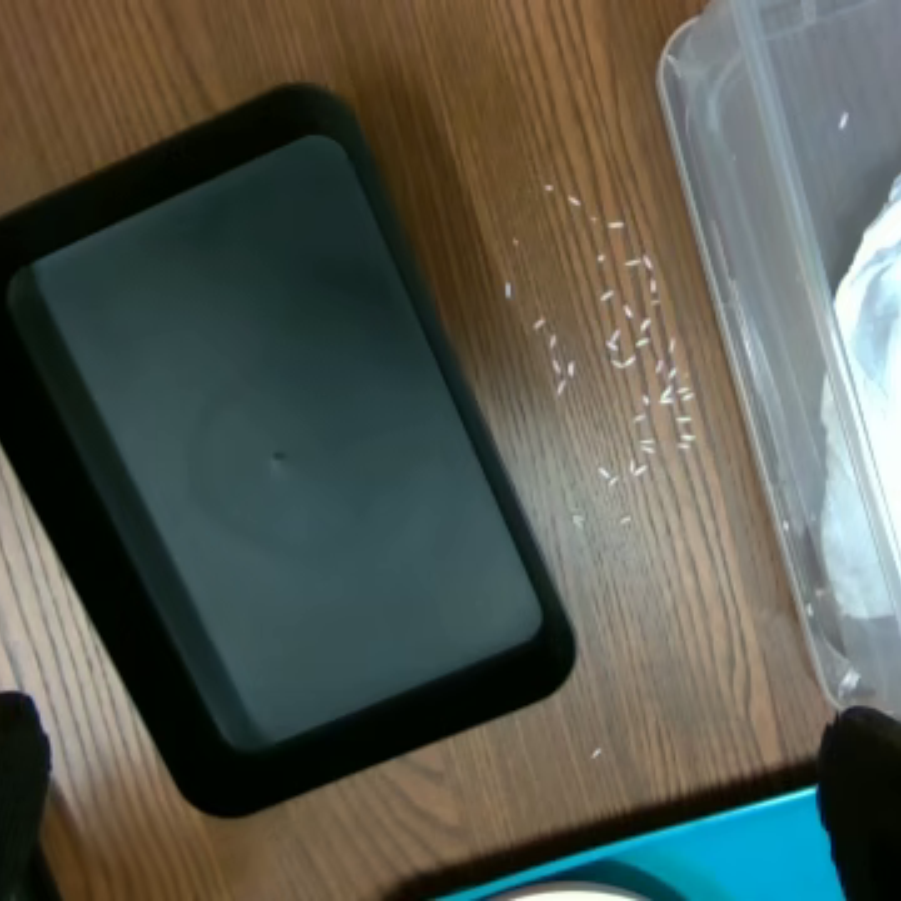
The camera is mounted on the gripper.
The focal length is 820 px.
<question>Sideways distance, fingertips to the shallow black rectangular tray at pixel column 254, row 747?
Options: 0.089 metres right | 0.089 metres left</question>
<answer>0.089 metres left</answer>
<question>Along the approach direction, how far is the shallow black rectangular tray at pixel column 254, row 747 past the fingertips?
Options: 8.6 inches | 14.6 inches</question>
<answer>8.6 inches</answer>
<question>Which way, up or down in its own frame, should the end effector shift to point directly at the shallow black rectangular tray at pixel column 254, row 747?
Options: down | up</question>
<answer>down</answer>
